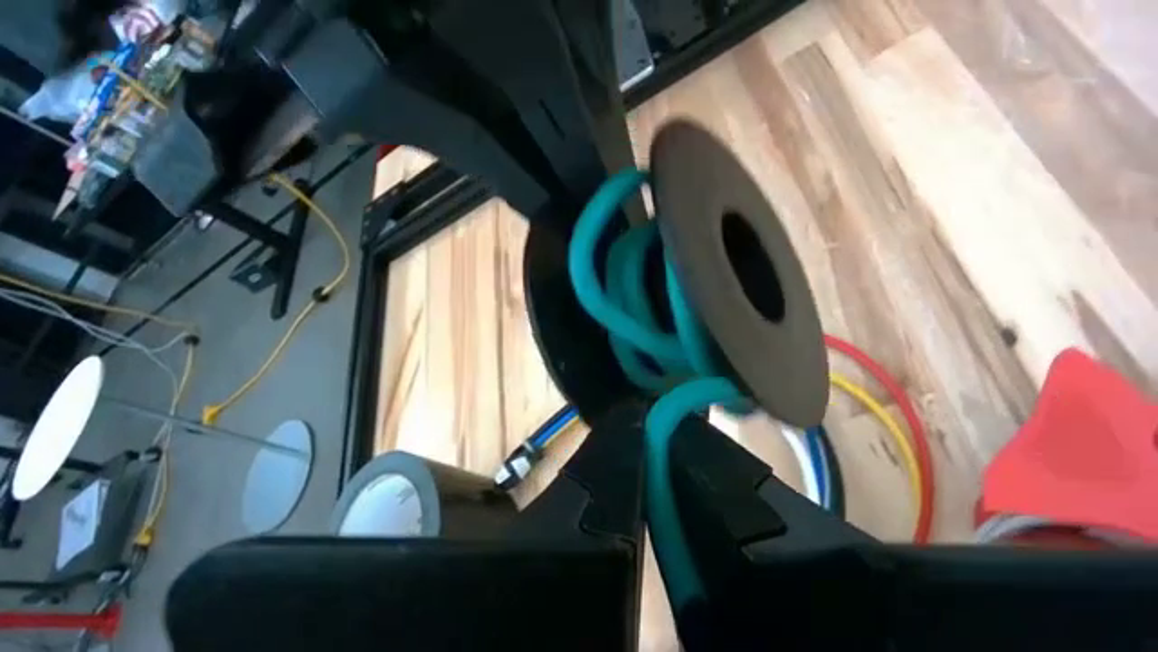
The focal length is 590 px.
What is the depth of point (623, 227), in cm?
13.0
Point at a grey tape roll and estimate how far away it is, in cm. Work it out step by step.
Location: (391, 500)
Opposite edges: (343, 493), (507, 496)
Span in the image = √((507 − 343)² + (496 − 493)²) = 164 px
Actual span ≈ 10.4 cm
Depth = focal length × actual span / span in the image = 590 × 10.4 / 164 = 37.4 cm
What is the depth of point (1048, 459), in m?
0.190
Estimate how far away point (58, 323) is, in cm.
374.5
